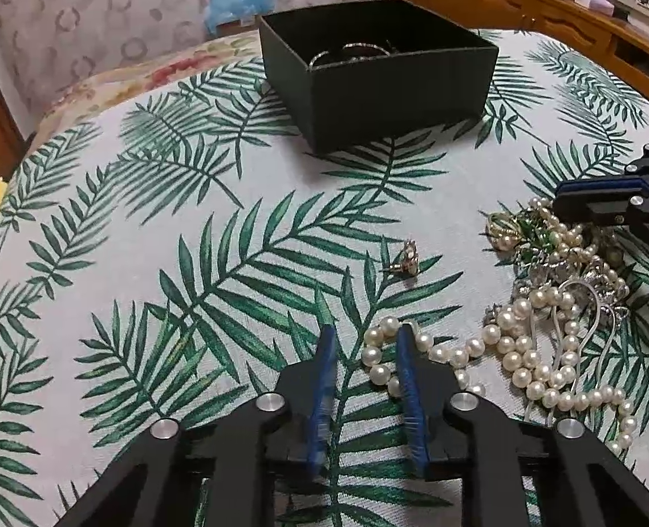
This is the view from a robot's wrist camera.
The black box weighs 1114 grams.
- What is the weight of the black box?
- 1114 grams
- The point at (512, 248) from the black box seen at (380, 71), distance?
- Around 113 millimetres.
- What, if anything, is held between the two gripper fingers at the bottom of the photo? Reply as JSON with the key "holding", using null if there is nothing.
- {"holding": null}
- The point at (562, 27) — depth?
- Around 885 millimetres.
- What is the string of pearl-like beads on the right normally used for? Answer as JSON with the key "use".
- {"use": "worn as jewellery"}
- I'm checking: the single small ornament seen at (406, 259) further than 60 millimetres from the camera? Reply YES or NO.
- YES.
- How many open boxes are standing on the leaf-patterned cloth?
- There is one open box on the cloth.
- Which one is deeper in the image, the point at (267, 122) or the black box seen at (380, 71)?
- The point at (267, 122).
